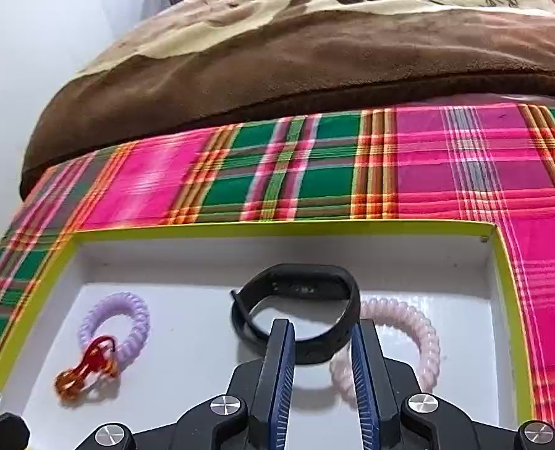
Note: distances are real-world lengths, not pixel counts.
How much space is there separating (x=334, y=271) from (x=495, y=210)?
11.6cm

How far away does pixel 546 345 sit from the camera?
0.465ft

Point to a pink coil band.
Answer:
(409, 341)

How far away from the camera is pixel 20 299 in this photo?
0.898 ft

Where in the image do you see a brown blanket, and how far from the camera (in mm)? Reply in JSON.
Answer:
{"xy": [384, 39], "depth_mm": 606}

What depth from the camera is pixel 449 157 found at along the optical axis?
0.252 metres

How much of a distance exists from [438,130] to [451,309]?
165mm

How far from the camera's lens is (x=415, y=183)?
243 mm

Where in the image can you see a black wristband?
(298, 310)

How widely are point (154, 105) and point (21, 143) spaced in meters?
1.095

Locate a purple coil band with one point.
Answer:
(115, 326)

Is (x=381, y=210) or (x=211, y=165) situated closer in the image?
(x=381, y=210)

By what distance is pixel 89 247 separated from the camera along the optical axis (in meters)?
0.259

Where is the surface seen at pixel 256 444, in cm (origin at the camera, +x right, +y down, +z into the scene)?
(-0.5, 4.6, 7.0)

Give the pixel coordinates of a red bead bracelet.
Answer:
[84, 369]

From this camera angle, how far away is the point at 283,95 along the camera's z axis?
61.0cm

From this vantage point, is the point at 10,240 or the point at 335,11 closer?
the point at 10,240

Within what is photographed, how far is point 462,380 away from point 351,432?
5.5 centimetres

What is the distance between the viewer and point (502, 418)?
0.407ft

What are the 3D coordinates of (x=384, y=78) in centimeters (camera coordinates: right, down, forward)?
(16.6, -23.6, 55.9)

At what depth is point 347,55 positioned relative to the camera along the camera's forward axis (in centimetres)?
59.5
